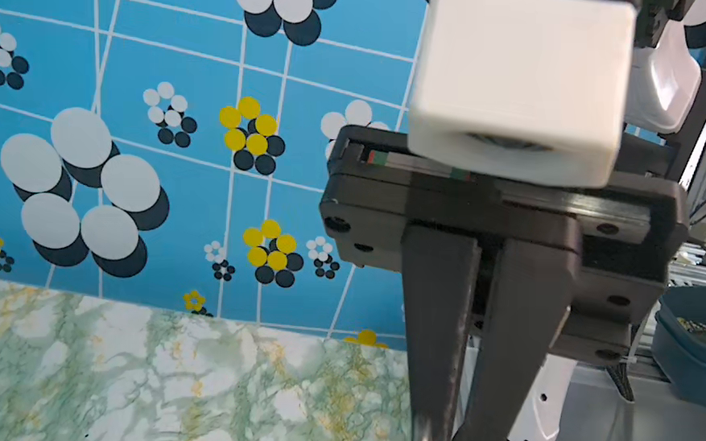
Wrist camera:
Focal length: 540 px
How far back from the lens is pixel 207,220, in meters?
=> 0.787 meters
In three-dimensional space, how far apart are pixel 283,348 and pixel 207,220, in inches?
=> 7.9 inches
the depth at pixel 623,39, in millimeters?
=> 68 millimeters
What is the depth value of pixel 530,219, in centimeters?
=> 13.4 centimeters
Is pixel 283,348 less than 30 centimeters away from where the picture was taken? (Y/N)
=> N
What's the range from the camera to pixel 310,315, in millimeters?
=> 839 millimeters
